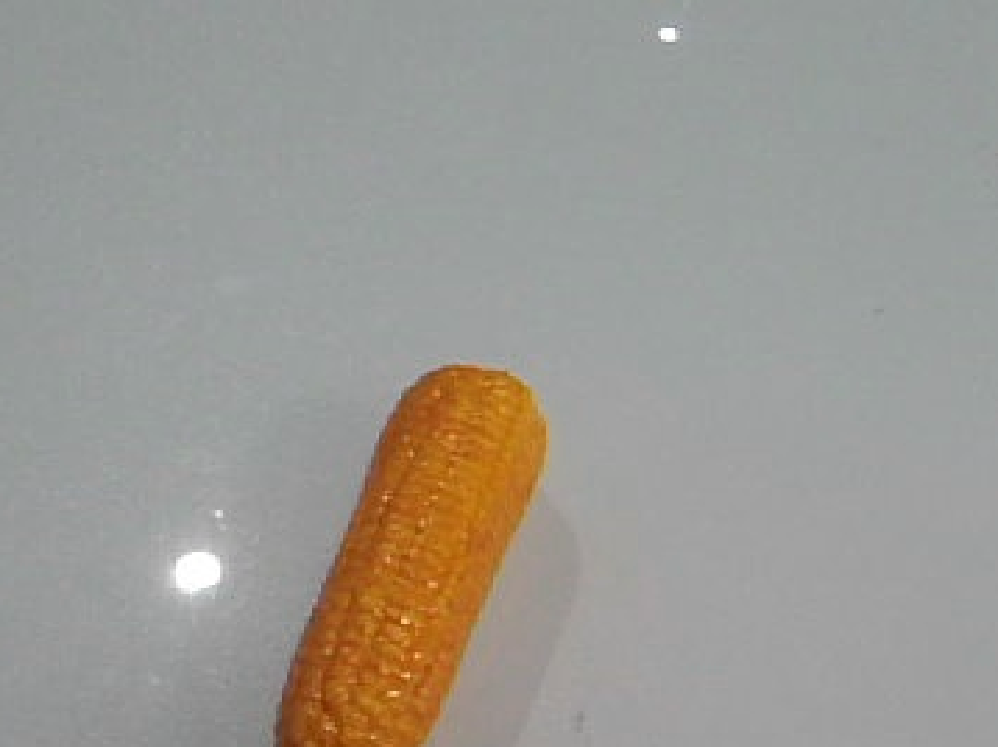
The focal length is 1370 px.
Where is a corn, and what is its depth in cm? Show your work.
Position in the image: (464, 444)
Edges: (332, 567), (472, 623)
Size in pixels = √((472 − 332)² + (623 − 567)²) = 151 px
Real size ≈ 3.8 cm
Distance from the camera = focal length × real size / size in pixels = 1370 × 3.8 / 151 = 34.5 cm
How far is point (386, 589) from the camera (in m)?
0.345
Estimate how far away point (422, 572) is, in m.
0.349
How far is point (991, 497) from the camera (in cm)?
43.6
